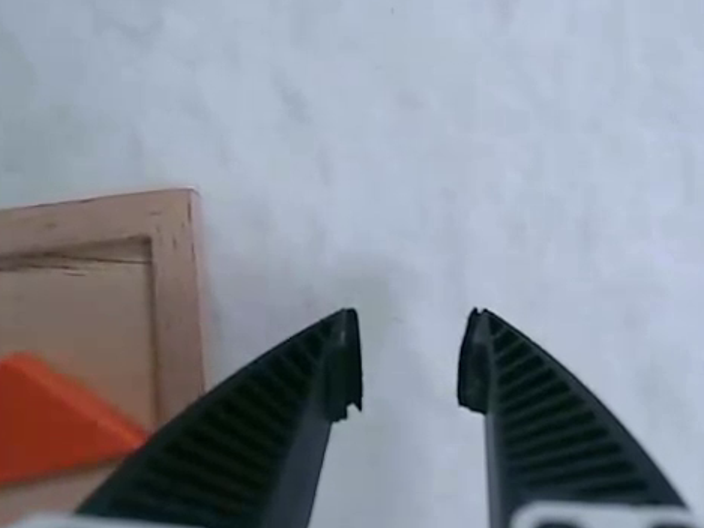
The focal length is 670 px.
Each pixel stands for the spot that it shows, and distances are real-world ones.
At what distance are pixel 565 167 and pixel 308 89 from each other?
0.202 feet

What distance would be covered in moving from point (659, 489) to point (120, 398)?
0.112 meters

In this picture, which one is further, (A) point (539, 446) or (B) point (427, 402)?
(B) point (427, 402)

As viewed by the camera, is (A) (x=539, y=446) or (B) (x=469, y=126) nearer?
(A) (x=539, y=446)

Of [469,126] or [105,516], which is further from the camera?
[469,126]

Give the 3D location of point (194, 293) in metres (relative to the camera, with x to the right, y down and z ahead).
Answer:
(-0.034, 0.006, 0.149)

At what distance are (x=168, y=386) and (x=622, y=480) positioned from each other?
99mm

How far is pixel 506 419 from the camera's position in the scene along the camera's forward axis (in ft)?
0.329

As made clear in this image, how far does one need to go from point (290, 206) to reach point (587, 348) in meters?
0.074

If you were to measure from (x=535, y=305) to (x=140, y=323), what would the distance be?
88 millimetres

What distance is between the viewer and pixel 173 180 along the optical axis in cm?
15.6

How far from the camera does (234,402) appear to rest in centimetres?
10.5

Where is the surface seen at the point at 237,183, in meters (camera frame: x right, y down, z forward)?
(-0.026, -0.018, 0.155)

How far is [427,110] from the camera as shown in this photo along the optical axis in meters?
0.153

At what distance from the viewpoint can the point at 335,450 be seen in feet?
0.506

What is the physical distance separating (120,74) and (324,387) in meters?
0.089

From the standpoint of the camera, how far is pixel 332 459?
0.154m

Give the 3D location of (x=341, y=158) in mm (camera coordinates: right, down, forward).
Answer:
(-2, -24, 154)

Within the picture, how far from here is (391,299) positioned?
153mm

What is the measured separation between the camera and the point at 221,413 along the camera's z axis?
0.336ft

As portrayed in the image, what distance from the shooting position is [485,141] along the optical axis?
15.2 cm
